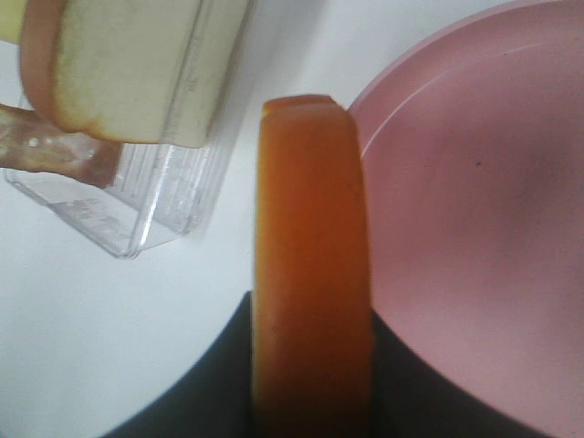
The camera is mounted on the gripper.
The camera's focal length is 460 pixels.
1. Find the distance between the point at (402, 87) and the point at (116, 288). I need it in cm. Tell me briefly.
Around 25.2 centimetres.
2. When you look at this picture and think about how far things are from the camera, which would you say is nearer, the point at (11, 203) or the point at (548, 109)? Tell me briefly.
That would be the point at (548, 109).
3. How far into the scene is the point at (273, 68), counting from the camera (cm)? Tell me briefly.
Roughly 27.1 centimetres.
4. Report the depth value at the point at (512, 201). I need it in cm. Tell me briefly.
Looks like 20.7 centimetres.
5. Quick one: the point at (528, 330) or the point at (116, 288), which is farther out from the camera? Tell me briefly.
The point at (116, 288) is further.
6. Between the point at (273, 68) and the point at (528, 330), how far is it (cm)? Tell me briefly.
Around 19.2 centimetres.
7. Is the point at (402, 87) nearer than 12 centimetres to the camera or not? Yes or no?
no
